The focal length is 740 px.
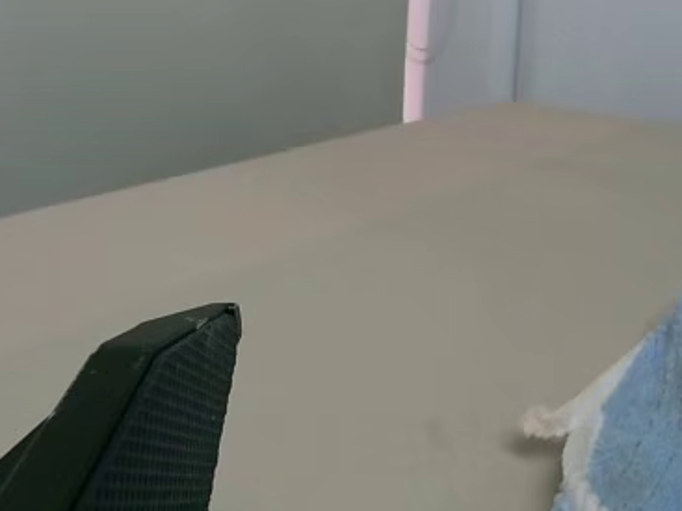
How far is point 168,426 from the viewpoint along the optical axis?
78 millimetres

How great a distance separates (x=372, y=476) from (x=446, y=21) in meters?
0.720

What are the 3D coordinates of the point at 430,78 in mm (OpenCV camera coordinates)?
(106, -208, 860)

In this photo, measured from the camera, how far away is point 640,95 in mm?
775

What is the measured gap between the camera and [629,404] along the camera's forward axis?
0.220 metres

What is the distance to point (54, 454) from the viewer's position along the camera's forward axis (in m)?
0.066

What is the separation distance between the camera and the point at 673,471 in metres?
0.189

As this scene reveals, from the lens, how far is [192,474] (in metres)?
0.084

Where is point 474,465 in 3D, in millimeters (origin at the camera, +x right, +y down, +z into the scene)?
(41, 64, 220)

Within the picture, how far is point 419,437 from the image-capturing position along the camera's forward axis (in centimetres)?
23.6

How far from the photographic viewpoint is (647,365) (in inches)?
9.26

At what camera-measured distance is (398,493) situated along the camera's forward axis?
211 millimetres

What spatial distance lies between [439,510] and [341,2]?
71.1cm

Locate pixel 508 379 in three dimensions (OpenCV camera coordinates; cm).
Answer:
(6.1, 4.6, 26.3)
